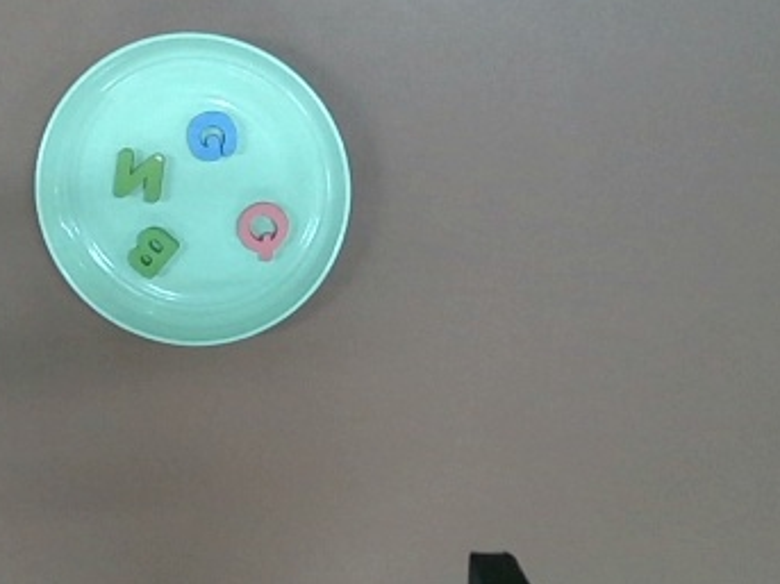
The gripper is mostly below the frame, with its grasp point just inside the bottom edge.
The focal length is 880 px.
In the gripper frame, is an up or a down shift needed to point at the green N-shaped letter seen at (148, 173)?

up

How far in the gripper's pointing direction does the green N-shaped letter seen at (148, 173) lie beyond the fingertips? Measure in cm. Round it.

~42 centimetres

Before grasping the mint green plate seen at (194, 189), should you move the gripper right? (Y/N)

N

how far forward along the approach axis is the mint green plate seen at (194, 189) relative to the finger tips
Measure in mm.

~420 millimetres

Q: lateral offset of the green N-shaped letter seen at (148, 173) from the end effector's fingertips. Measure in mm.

62 millimetres to the left

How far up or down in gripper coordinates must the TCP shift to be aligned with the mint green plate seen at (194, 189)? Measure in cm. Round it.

5 centimetres up

